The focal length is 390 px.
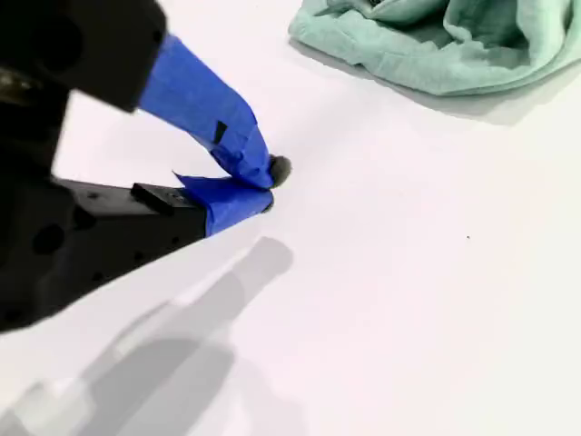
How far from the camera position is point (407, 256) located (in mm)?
144

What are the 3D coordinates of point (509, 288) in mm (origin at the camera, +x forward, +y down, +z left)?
(126, 27, -63)

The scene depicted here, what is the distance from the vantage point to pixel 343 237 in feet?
0.52

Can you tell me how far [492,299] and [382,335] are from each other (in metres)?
0.04

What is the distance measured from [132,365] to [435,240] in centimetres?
12.4

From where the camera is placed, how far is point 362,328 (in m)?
0.13

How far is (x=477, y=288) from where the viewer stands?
0.423 ft

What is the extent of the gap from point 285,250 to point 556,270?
0.10m

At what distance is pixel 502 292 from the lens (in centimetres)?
12.6

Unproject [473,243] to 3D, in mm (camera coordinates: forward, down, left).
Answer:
(140, 13, -58)

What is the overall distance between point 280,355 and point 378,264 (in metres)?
0.05

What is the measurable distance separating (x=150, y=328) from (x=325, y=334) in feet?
0.24

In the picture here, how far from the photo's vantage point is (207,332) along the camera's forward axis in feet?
0.48

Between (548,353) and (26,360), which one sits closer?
(548,353)

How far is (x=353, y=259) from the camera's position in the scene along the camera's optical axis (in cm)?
14.9

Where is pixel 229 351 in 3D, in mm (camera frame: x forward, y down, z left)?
(140, 55, 29)

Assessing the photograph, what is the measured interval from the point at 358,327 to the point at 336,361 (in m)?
0.01

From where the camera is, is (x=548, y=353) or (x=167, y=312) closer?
(x=548, y=353)

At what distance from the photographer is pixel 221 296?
15.8cm

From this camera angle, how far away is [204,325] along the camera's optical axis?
0.15m
